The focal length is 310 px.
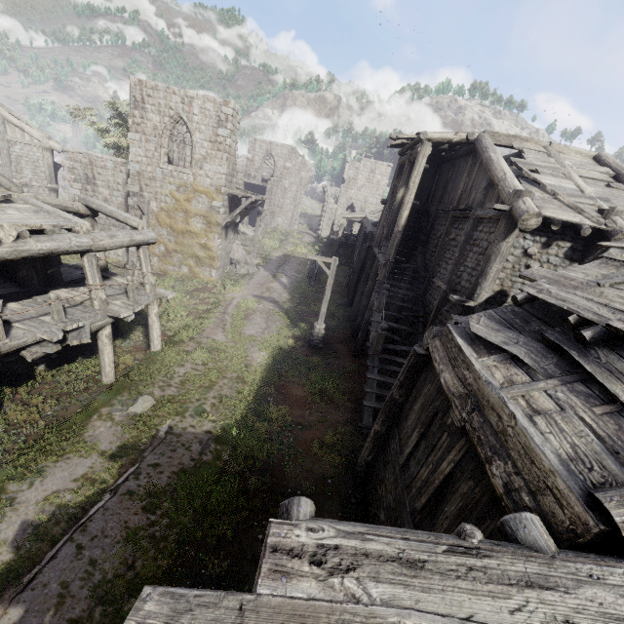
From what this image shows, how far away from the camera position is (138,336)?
47.5 feet

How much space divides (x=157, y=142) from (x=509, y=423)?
22831 mm

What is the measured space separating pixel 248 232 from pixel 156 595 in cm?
3680

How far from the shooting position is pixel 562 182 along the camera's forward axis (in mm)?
10344

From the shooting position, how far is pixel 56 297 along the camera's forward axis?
8.63 metres

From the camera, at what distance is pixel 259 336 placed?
16.1m

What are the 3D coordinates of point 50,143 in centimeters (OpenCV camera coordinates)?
(-1999, -1284, 2383)

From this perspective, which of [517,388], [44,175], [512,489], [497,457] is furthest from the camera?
[44,175]

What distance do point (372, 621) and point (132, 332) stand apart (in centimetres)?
1559

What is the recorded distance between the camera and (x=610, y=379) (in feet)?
12.2

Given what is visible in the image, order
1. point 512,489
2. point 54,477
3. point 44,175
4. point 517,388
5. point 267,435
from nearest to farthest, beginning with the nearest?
point 512,489
point 517,388
point 54,477
point 267,435
point 44,175

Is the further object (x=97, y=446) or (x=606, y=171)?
(x=606, y=171)

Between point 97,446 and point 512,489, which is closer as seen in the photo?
point 512,489

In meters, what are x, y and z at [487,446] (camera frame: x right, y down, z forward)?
(2.20, 1.68, 3.91)

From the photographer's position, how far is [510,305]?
6508 mm

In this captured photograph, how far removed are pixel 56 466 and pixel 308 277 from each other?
22139 mm

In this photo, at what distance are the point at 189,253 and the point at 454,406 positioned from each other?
67.2ft

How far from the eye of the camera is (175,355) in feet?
42.6

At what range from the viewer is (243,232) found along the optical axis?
36.5 m

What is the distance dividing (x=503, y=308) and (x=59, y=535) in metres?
10.1

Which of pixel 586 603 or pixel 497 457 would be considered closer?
pixel 586 603

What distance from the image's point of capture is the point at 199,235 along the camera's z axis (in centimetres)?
2111

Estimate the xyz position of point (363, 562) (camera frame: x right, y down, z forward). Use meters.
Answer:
(0.36, 1.76, 2.20)
